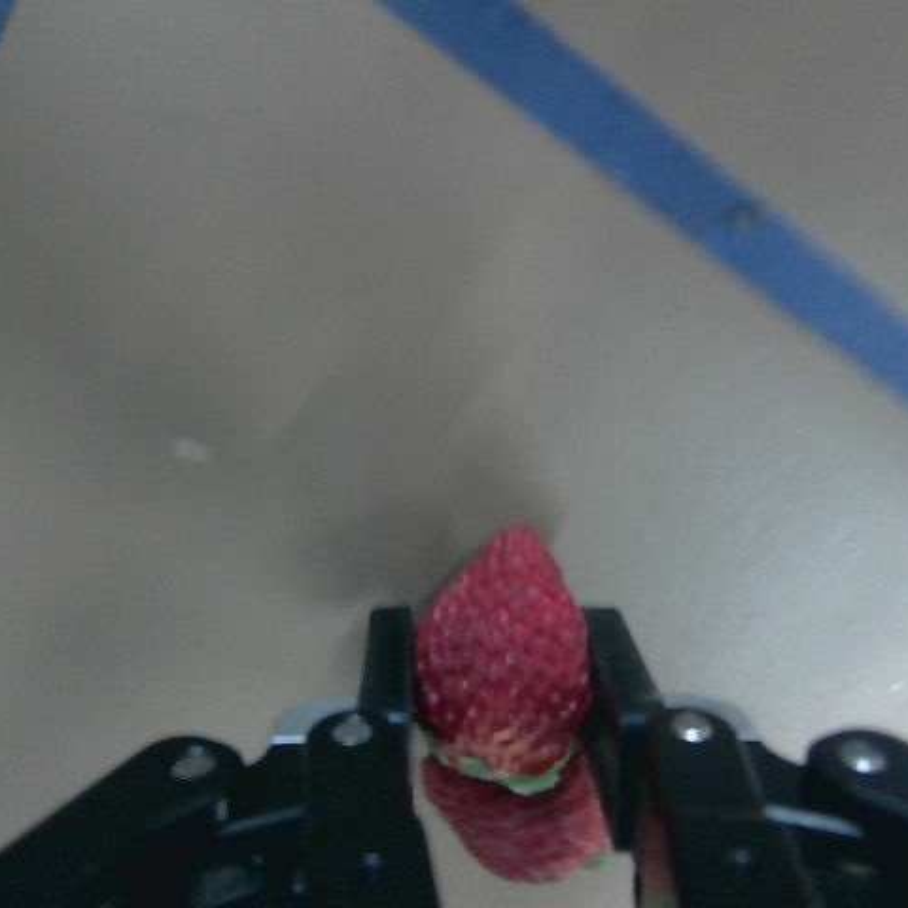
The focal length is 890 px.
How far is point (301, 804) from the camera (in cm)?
9.8
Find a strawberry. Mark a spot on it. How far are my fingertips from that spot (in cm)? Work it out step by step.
Where the fingertips would meet: pixel (496, 666), depth ≈ 15.9 cm
Strawberry: pixel (500, 644), depth ≈ 13.2 cm
Forward = object depth - fingertip depth = 13.2 - 15.9 = -2.7 cm
Right of the fingertips ≈ -0.1 cm
Down from the fingertips ≈ -1.0 cm
Distance = √(forward² + right² + down²) = √((-2.7)² + (-0.1)² + (-1.0)²) = 2.9 cm
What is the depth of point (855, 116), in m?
0.120
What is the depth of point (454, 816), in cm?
14.5
